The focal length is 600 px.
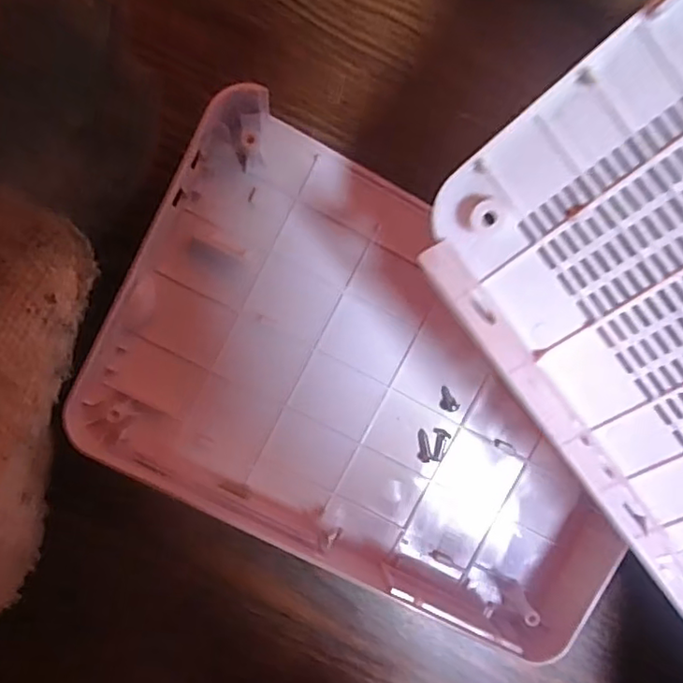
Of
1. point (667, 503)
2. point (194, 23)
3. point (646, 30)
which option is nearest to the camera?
point (646, 30)

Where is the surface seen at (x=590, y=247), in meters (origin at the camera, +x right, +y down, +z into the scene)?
(0.058, -0.022, 0.147)

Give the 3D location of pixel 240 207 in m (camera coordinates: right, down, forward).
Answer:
(-0.033, -0.043, 0.202)

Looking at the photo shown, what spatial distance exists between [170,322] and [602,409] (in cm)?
13.3

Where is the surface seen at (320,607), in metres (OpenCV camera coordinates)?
(-0.008, 0.097, 0.211)

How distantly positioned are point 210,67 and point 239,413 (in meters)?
0.109

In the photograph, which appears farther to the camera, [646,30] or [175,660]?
[175,660]

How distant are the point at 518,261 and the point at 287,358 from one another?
8.4 cm

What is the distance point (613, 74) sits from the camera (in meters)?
0.137

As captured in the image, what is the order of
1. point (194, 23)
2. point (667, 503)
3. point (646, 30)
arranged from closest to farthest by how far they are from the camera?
point (646, 30), point (667, 503), point (194, 23)

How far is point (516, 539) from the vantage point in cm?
21.7

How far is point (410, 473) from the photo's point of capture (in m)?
0.211

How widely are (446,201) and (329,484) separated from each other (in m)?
0.104

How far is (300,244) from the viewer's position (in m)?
0.204

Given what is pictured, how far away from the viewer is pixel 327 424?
0.682 ft

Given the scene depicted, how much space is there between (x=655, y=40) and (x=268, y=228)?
0.115m

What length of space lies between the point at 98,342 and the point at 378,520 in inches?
4.39

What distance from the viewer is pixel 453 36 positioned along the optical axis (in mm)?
209

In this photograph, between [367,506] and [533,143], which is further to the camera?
[367,506]

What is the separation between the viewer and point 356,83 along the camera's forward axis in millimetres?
210

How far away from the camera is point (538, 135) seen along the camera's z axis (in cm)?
14.5

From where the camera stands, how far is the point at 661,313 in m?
0.145
